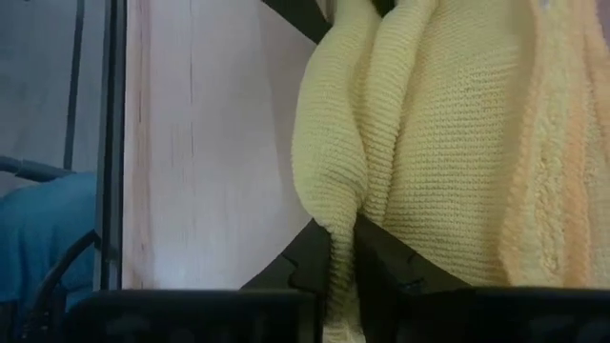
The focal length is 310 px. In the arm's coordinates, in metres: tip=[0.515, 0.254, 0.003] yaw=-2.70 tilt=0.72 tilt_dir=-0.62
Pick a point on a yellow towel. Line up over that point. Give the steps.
Yellow towel: at (452, 127)
Spot straight below the gripper: (339, 226)
Gap right in the image: about 0.041 m
Gap up in the image: about 0.031 m
Image right, in the arm's axes = (cos(yaw), sin(yaw)) = (cos(-2.70), sin(-2.70)) = (-0.904, -0.427)
Image up, in the arm's axes = (-sin(yaw), cos(yaw)) = (0.427, -0.904)
Move = gap right * image right + gap up * image up = 0.041 * (-0.904, -0.427) + 0.031 * (0.427, -0.904) = (-0.024, -0.046) m
New position = tip + move = (0.515, 0.254) + (-0.024, -0.046) = (0.491, 0.208) m
Distance to move = sqrt((-0.024)^2 + (-0.046)^2) = 0.052 m
Lined up before moving (within 0.02 m)? 0.052 >= 0.02, so no
